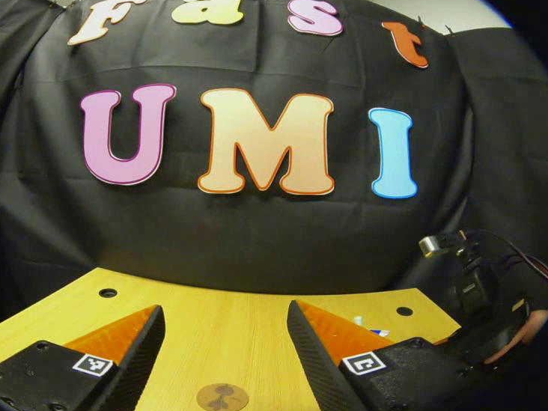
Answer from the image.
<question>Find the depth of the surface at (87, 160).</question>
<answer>The depth is 49.4cm.</answer>
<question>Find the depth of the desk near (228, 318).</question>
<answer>The depth is 49.1cm.</answer>
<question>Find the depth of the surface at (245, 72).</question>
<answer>The depth is 54.1cm.</answer>
